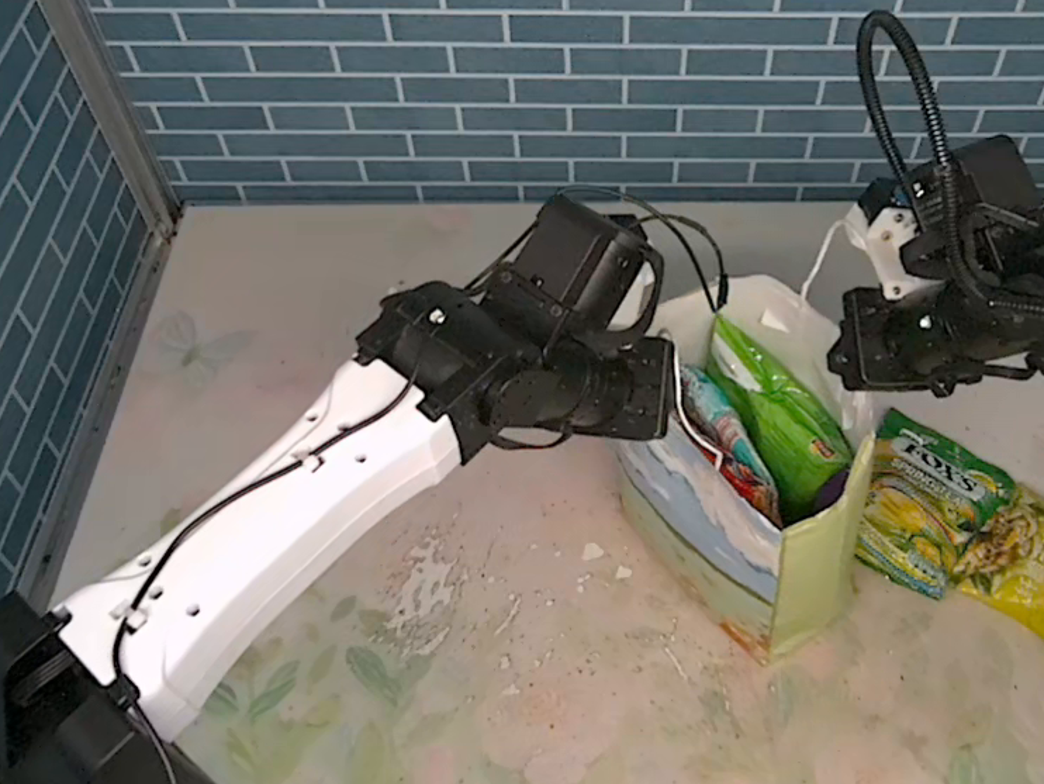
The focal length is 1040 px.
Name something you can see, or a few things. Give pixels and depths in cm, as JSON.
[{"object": "yellow-green snack packet", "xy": [1030, 559], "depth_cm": 91.2}]
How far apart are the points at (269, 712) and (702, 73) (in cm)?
74.7
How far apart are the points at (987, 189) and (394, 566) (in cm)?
62.7
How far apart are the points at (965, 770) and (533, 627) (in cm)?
37.5
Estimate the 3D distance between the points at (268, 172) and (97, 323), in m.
0.26
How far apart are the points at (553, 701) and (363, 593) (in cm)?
19.8
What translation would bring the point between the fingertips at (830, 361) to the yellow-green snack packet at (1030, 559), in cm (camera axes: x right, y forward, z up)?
20.1, 12.4, -18.2
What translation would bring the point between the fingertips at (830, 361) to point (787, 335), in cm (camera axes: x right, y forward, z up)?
-2.4, 5.5, 1.7
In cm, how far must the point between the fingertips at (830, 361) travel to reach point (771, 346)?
8.5
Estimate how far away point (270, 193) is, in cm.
126.7
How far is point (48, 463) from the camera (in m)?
1.05
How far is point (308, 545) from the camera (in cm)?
46.5
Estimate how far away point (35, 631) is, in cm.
42.4
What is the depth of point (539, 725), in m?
0.86
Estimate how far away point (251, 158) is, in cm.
121.7
